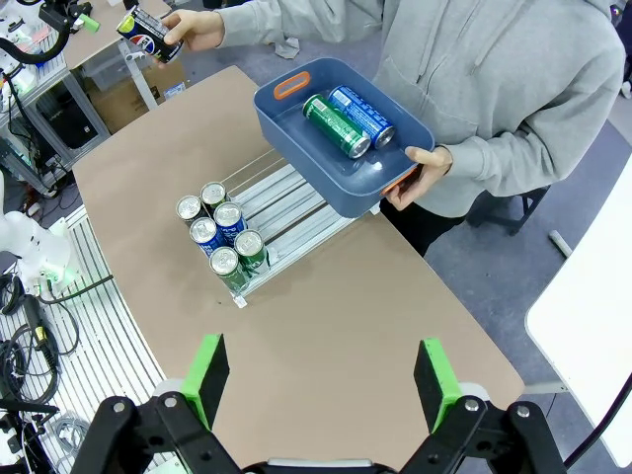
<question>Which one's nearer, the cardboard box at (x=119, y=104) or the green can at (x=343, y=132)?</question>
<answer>The green can is closest.</answer>
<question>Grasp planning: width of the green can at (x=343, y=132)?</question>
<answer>4.6 centimetres</answer>
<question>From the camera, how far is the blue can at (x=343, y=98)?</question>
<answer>I'd estimate 60.8 centimetres.</answer>
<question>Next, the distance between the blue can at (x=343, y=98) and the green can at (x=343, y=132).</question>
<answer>~7.9 centimetres</answer>
